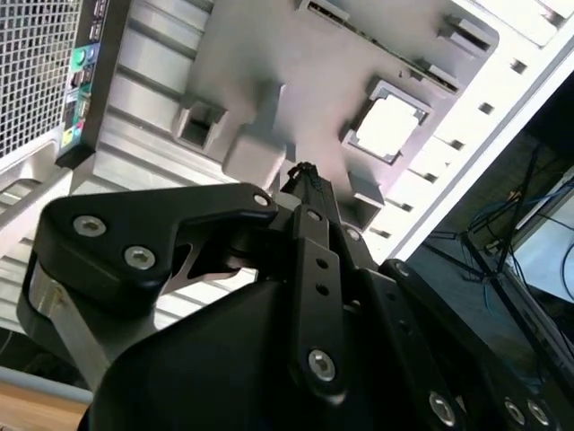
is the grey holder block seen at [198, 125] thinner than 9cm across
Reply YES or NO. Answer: YES
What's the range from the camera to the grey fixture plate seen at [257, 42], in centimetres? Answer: Its depth is about 29.0cm.
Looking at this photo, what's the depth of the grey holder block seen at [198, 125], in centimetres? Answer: 31.1cm from the camera.
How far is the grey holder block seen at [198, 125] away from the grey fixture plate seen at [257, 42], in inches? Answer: Around 3.4in, point to point.
